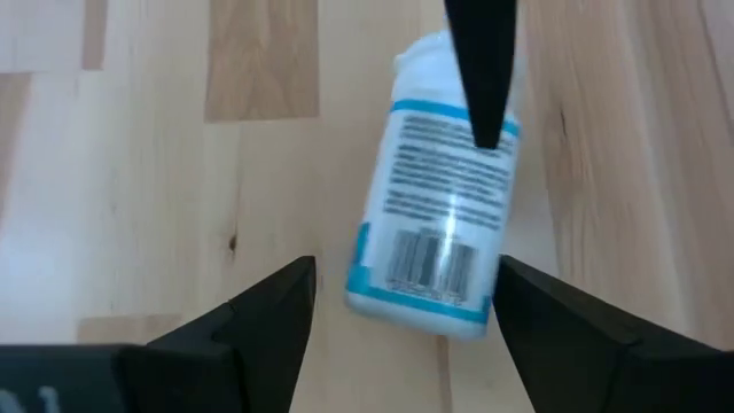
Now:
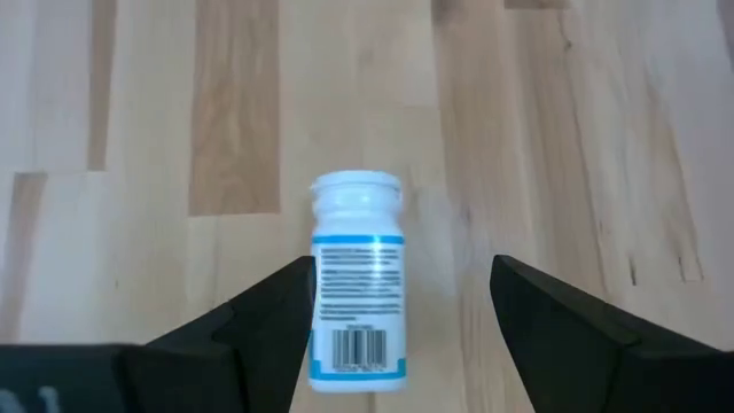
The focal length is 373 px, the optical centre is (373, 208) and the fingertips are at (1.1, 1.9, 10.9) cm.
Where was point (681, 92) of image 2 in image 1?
out of view
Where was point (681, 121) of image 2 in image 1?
out of view
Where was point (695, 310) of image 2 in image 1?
out of view
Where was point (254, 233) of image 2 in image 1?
[287, 141]
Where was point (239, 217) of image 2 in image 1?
[268, 122]
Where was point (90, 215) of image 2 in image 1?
[84, 123]
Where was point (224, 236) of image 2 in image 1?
[250, 146]
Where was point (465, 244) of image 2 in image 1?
[555, 150]
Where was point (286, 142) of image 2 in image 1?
[325, 33]
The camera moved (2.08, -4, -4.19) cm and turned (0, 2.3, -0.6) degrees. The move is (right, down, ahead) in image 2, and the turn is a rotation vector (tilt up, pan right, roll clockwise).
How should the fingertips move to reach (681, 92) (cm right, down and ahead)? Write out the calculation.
In image 1: out of view, so can't triangulate
Depth by eye ≈ 21.4 cm
Right of the camera ≈ 17.9 cm
Down from the camera ≈ -6.8 cm
From the fingertips = (right, down, depth) - fingertips = (17.9, -6.8, 21.4) - (1.1, 1.9, 10.9) = (16.8, -8.7, 10.5) cm
Would the fingertips close on that exact spot? no
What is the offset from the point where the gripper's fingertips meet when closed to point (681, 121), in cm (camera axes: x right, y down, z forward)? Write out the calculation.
In image 1: out of view, so can't triangulate
Depth by eye ≈ 21.0 cm
Right of the camera ≈ 17.6 cm
Down from the camera ≈ -5.0 cm
From the fingertips = (right, down, depth) - fingertips = (17.6, -5.0, 21.0) - (1.1, 1.9, 10.9) = (16.5, -6.9, 10.1) cm
Would the fingertips close on that exact spot? no
